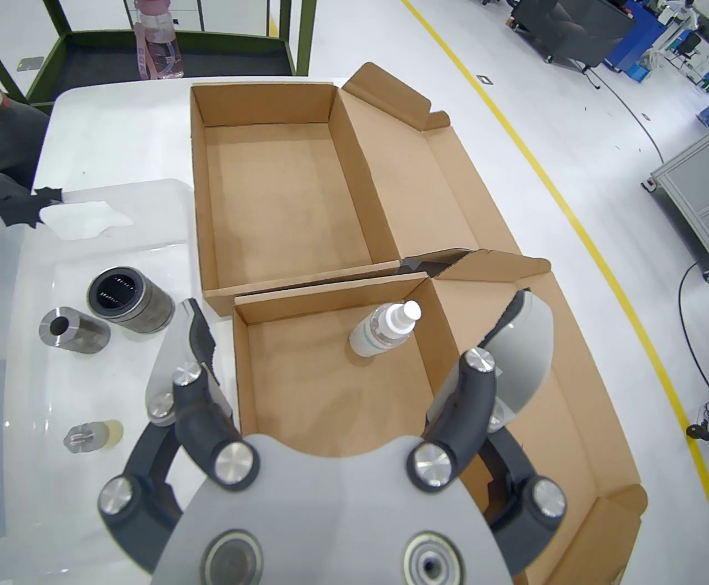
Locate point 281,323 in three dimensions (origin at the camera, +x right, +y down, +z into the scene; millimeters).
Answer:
(-76, 50, 318)

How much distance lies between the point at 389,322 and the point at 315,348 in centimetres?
12.7

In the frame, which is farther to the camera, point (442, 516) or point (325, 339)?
point (325, 339)

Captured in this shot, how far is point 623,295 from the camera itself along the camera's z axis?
4.479 ft

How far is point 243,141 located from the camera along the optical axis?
0.414 metres

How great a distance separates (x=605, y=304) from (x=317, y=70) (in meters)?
2.081

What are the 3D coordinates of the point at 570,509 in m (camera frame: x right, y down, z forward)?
(0.258, 0.260, 0.269)

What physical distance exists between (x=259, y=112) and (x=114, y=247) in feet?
0.946

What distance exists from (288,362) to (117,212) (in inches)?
9.43

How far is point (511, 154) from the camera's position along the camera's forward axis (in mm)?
1614

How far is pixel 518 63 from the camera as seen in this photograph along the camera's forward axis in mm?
2330

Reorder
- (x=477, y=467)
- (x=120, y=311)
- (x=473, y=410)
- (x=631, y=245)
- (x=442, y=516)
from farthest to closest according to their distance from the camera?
(x=631, y=245), (x=477, y=467), (x=120, y=311), (x=473, y=410), (x=442, y=516)

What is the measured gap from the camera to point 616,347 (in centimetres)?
120.2

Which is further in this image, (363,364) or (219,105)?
(219,105)

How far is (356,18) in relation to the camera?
6.549 feet

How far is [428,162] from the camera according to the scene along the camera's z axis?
1.554 feet

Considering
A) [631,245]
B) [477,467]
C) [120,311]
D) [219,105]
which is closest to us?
[120,311]

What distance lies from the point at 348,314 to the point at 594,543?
0.371 metres

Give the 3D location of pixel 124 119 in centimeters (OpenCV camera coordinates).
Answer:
(-35.0, -25.7, 39.9)

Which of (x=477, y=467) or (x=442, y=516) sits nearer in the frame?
(x=442, y=516)

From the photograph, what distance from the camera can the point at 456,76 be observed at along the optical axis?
1899 mm

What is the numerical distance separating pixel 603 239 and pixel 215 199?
211.3 cm

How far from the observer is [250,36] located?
31.07 inches
